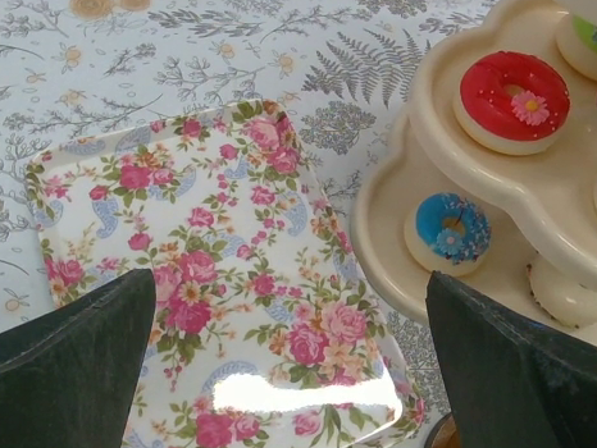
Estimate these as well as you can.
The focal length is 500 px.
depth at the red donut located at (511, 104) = 284 mm
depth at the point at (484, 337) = 106 mm
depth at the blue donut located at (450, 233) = 384 mm
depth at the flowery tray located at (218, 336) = 358 mm
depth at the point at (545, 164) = 302 mm
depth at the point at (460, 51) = 335 mm
